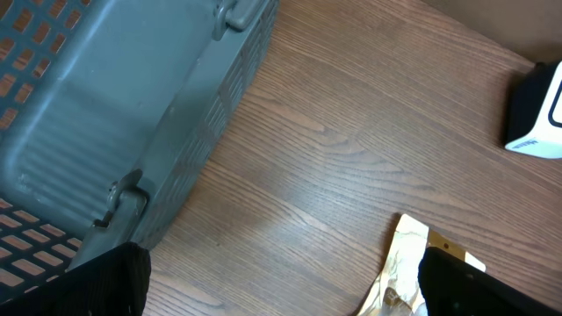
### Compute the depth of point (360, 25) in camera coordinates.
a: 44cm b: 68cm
a

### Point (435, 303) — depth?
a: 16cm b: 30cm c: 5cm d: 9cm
d

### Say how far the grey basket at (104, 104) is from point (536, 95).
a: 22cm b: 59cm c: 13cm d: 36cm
b

